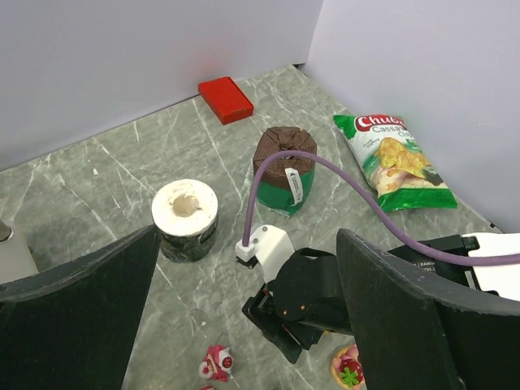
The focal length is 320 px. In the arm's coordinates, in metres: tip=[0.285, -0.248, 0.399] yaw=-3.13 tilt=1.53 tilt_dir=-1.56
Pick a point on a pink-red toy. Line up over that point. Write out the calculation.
Pink-red toy: at (215, 366)
Going straight down, the gripper lands at: (217, 363)
Gap right in the picture ≈ -0.001 m
Gap up in the picture ≈ -0.002 m
Picture right, in the arm's axes = (cos(yaw), sin(yaw)) = (cos(-3.13), sin(-3.13)) = (-1.000, -0.012)
Picture up, in the arm's axes = (-sin(yaw), cos(yaw)) = (0.012, -1.000)
Move = gap right × picture right + gap up × picture up = -0.001 × (-1.000, -0.012) + (-0.002) × (0.012, -1.000) = (0.001, 0.002) m
New position = tip + move = (0.285, -0.248) + (0.001, 0.002) = (0.286, -0.246) m
Length of the move = √(0.001² + 0.002²) = 0.002 m
Lined up before the move (within 0.02 m)? 0.002 < 0.02, so yes
